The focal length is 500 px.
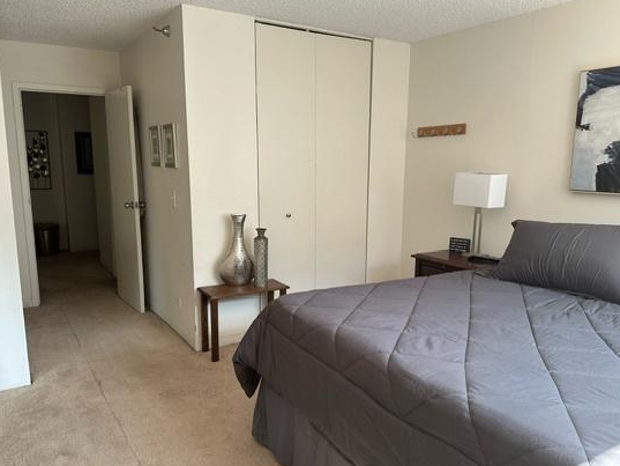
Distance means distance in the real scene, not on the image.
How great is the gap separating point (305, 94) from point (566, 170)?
2008mm

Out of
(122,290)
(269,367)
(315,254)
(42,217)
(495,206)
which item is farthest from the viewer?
(42,217)

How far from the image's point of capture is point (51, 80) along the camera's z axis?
15.3 feet

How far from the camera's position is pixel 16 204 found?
15.5 feet

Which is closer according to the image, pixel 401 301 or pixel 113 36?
pixel 401 301

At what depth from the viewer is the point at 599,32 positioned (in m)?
2.96

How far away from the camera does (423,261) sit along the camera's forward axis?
3.74 m

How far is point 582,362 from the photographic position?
1.61 m

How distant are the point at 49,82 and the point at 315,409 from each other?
4.17 meters

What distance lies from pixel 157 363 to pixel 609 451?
9.87 feet

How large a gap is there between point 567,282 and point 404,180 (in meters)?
2.21

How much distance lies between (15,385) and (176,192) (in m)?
1.65

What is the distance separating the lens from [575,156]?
3.09 metres

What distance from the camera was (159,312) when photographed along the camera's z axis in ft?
14.7

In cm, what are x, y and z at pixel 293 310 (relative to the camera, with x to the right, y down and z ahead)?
(-7, 35, 222)

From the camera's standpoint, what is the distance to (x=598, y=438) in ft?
3.74

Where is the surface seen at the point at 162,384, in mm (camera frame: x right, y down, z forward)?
(-943, 968, 3167)

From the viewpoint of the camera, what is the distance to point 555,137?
323 centimetres

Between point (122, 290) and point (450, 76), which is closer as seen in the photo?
point (450, 76)

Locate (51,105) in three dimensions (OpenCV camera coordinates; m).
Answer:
(-3.73, -1.83, 7.35)

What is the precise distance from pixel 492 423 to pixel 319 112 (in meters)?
3.22

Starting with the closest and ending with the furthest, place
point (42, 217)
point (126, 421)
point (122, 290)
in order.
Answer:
point (126, 421) → point (122, 290) → point (42, 217)

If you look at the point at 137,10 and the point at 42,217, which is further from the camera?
the point at 42,217
